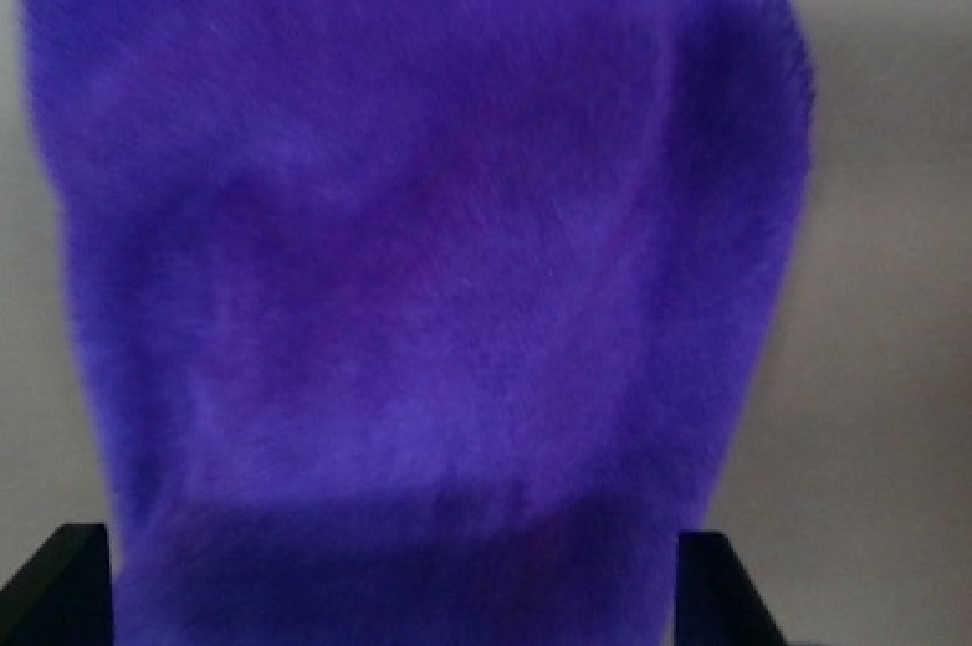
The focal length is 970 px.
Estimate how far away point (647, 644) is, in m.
0.174
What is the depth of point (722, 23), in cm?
15.6
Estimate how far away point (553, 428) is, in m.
0.163
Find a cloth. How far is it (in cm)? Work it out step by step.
Position in the image: (418, 65)
Opposite edges: (61, 206), (802, 188)
Size in the image = sqrt((802 - 61)^2 + (206 - 188)^2) = 741 px
Real size ≈ 12.9 cm
Distance from the camera = focal length * real size / size in the image = 970 * 12.9 / 741 = 16.9 cm
